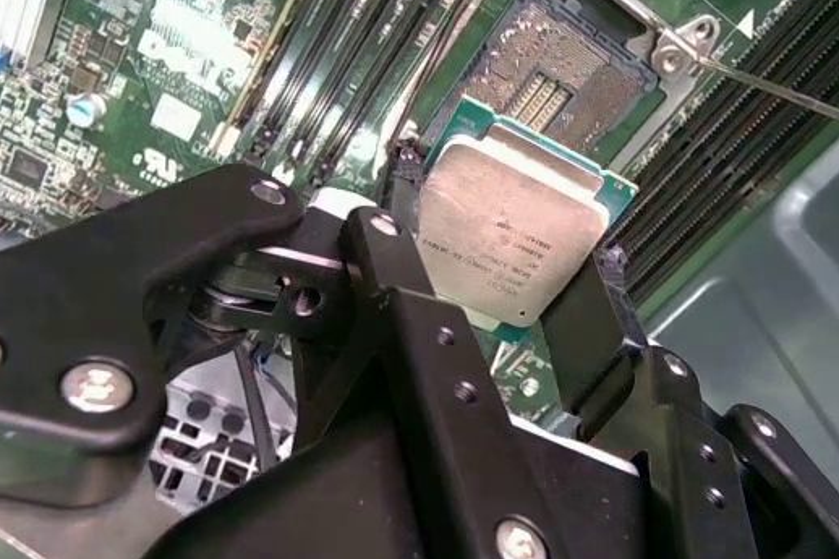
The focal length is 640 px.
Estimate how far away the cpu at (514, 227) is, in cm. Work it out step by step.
Real span ≈ 4.4 cm
Edges: (424, 179), (582, 263)
Span in the image = √((582 - 424)² + (263 - 179)²) = 179 px
Depth = focal length · real span / span in the image = 640 · 4.4 / 179 = 15.7 cm
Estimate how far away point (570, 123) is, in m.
0.207
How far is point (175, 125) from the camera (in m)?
0.208
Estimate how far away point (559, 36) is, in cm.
19.2
